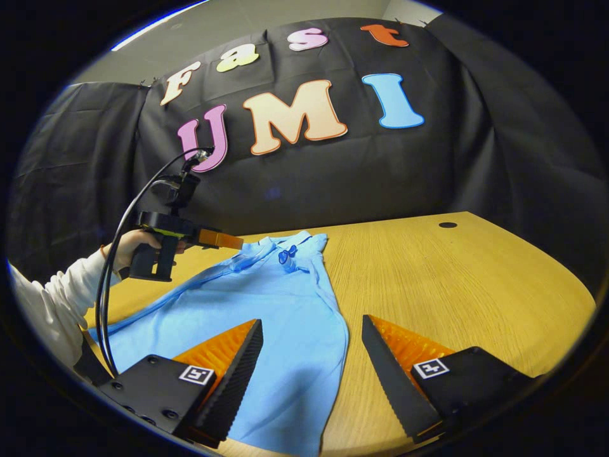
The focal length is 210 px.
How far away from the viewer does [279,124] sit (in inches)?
25.57

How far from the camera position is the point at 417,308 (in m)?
0.203

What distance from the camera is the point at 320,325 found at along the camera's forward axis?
0.712 ft

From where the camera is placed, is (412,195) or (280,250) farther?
(412,195)

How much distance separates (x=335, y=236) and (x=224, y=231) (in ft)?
1.649

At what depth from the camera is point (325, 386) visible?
0.126m

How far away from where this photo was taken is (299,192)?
71.2cm

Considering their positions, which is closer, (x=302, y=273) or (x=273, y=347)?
(x=273, y=347)

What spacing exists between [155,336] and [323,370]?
0.829 feet

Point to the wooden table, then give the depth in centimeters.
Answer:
[463, 285], 21.0 centimeters

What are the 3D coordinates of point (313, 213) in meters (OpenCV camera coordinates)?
(0.033, -0.061, 0.727)

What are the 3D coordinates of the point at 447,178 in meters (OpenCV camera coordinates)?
(0.502, -0.205, 0.568)

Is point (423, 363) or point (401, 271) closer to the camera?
point (423, 363)

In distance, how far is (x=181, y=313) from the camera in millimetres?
269

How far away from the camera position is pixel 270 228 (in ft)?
2.576

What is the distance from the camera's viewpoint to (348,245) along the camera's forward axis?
0.477 m

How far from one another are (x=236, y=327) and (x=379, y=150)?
0.676 m

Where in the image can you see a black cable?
(103,292)

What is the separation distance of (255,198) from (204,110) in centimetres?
52.4
